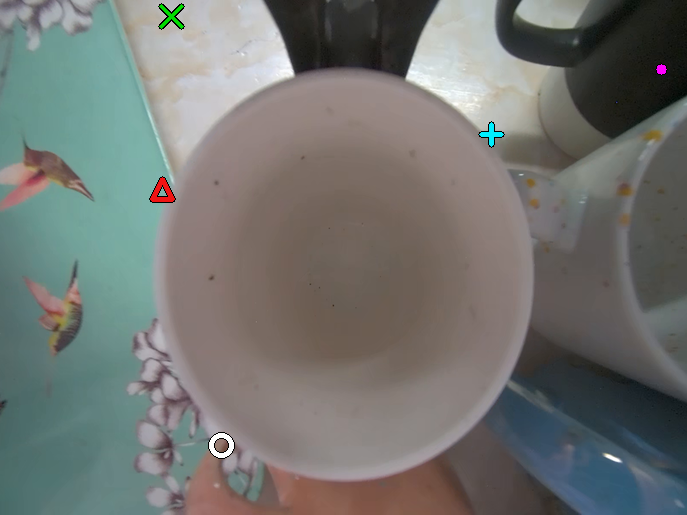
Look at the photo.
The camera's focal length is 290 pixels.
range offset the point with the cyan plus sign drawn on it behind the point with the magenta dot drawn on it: 75 millimeters
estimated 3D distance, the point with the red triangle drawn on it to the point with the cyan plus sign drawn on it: 206 millimeters
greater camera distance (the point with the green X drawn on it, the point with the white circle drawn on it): The point with the green X drawn on it
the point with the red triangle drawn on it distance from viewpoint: 191 millimeters
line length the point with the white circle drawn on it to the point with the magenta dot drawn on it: 197 millimeters
